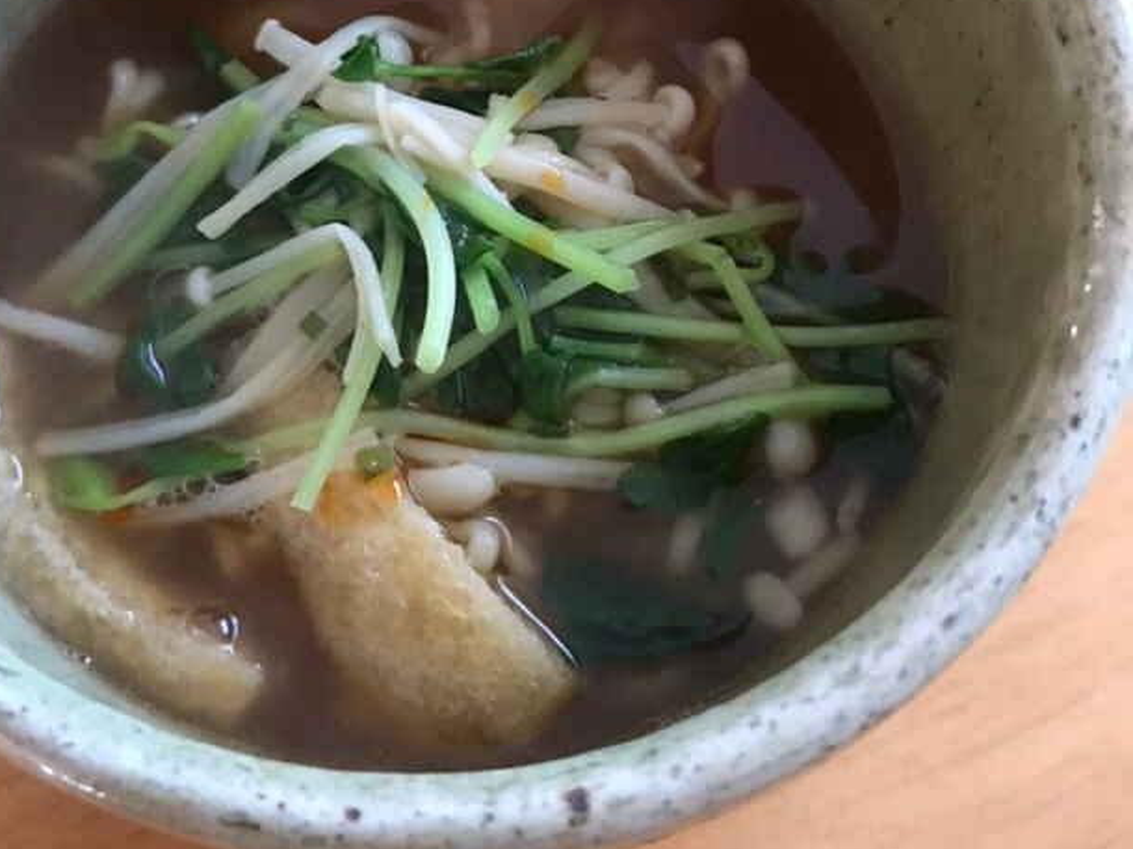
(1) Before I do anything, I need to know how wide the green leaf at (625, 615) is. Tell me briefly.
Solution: The estimated width of the green leaf at (625, 615) is 0.009 m.
